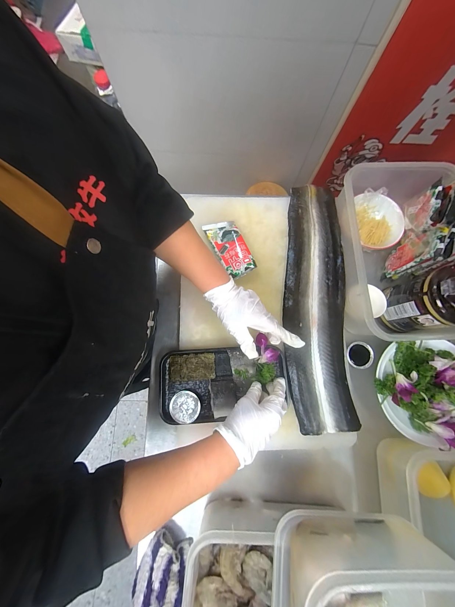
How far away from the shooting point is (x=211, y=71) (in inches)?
29.11

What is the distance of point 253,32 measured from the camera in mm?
626

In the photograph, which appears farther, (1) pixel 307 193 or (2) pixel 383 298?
(1) pixel 307 193

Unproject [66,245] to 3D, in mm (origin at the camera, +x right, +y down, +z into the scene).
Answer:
(-127, -46, 172)

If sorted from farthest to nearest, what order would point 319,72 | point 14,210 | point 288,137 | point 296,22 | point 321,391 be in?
1. point 288,137
2. point 319,72
3. point 296,22
4. point 321,391
5. point 14,210

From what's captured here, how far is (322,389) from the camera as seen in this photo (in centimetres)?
42.4

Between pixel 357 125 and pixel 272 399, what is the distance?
1.131m

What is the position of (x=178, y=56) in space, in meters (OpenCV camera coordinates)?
(-0.156, -0.792, 0.697)

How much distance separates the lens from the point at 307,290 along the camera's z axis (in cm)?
45.8

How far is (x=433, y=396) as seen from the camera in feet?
1.247

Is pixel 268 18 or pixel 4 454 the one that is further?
pixel 268 18

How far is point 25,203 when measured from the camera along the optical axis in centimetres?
14.4

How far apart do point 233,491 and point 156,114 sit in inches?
49.13

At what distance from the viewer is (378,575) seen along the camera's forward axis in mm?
213

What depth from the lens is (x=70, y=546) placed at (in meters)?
0.212

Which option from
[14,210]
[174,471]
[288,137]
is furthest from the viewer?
[288,137]

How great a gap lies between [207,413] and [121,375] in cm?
22.4

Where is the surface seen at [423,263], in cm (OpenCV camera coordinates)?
(36.1, -7.3, 40.0)

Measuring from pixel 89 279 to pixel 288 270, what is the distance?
38.2 cm

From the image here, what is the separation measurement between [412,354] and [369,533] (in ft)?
0.941

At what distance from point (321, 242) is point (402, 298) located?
0.624ft

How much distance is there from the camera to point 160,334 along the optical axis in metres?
0.465

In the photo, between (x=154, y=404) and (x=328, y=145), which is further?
(x=328, y=145)
